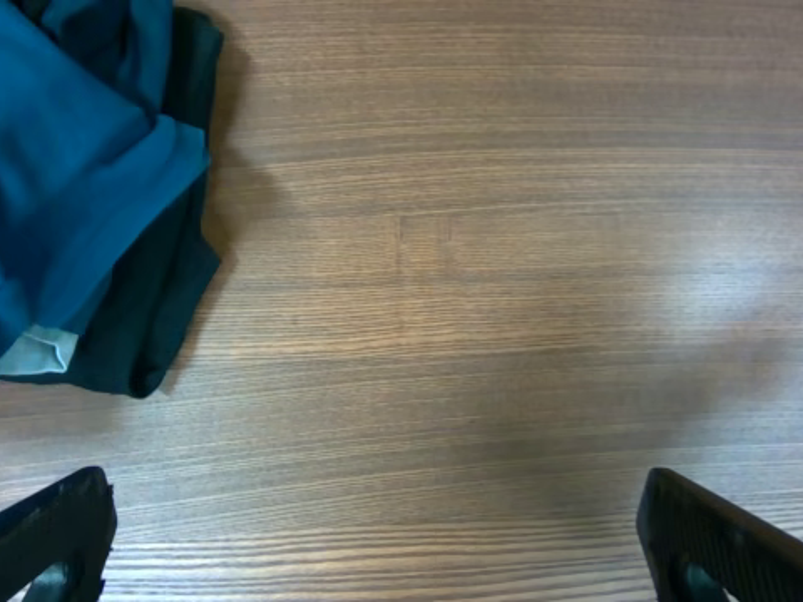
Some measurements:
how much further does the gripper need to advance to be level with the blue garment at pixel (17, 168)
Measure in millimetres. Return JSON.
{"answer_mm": 157}
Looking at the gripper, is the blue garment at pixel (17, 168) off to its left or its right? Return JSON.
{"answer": "left"}
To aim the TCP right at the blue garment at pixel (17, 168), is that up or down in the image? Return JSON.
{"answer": "up"}
